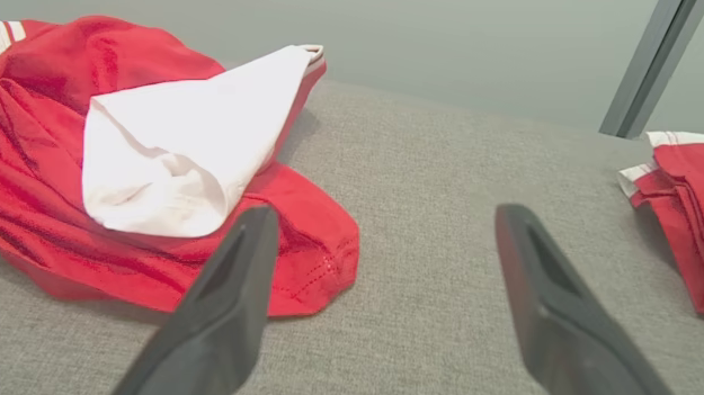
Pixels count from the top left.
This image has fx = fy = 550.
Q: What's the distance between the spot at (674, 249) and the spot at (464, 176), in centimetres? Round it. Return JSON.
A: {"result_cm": 13}
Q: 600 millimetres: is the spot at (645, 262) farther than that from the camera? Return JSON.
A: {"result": false}
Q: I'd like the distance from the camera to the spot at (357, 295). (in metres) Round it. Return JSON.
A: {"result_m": 0.26}
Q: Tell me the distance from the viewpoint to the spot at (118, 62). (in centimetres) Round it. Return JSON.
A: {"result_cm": 32}
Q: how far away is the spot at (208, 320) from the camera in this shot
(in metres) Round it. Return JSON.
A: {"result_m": 0.08}
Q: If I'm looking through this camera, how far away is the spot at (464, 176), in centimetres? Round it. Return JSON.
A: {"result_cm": 36}
